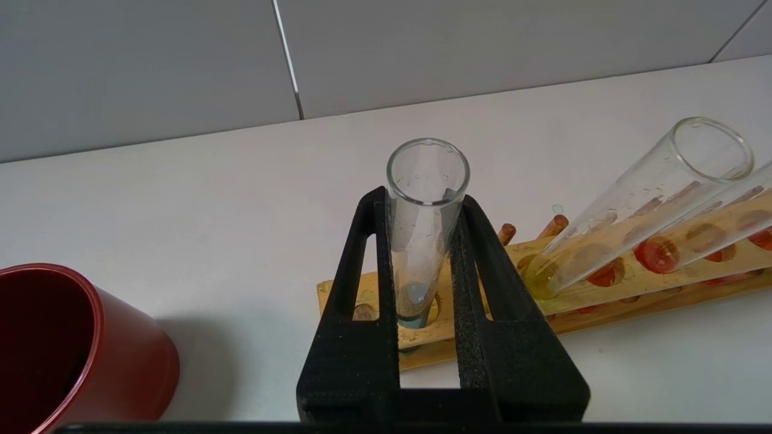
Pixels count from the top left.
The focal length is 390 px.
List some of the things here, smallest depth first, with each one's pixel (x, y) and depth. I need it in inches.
- wooden test tube rack: [640, 292], 7.2 in
- red cup: [71, 351], 8.9 in

